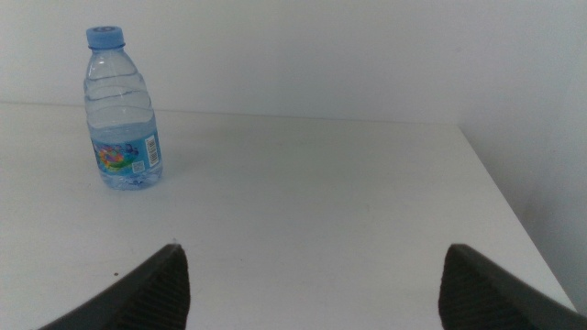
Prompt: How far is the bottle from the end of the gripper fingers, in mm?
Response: 343

